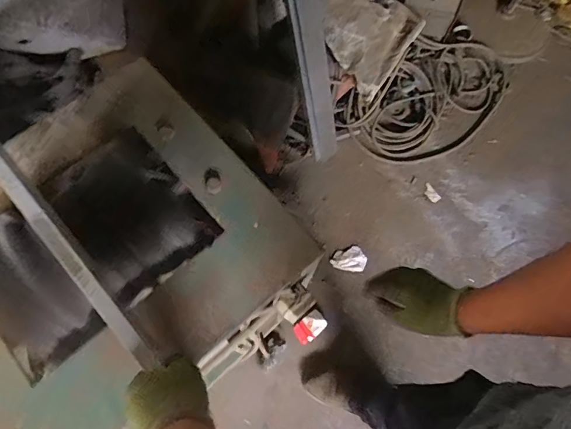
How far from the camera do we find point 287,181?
1493mm

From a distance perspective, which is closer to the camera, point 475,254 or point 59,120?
point 59,120

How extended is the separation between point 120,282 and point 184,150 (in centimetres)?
23.9

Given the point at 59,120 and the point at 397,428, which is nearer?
the point at 59,120

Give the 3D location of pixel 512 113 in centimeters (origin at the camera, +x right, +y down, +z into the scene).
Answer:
(90.9, -40.3, 170.5)

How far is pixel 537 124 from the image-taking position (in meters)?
1.774

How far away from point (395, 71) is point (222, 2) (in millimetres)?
675

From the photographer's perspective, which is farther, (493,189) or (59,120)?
(493,189)

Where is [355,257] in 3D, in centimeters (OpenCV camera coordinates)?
(23.5, 14.4, 143.4)

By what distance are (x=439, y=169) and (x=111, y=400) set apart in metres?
1.325

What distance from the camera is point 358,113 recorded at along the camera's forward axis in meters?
1.573

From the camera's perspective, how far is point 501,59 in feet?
5.558

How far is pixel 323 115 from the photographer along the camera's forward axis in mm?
1434

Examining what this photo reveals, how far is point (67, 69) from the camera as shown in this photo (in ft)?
4.549

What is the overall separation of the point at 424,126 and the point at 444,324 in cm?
111.8

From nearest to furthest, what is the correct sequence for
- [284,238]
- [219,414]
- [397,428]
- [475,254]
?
[284,238], [397,428], [219,414], [475,254]

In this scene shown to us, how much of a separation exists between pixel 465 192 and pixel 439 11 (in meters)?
0.686

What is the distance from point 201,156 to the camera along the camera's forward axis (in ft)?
2.345

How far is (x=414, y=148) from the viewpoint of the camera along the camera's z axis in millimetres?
1581

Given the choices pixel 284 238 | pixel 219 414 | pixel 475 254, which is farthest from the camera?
pixel 475 254

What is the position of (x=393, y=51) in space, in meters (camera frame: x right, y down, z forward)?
(0.359, -0.539, 1.413)

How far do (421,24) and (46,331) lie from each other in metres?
1.389

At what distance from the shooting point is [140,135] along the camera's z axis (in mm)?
729
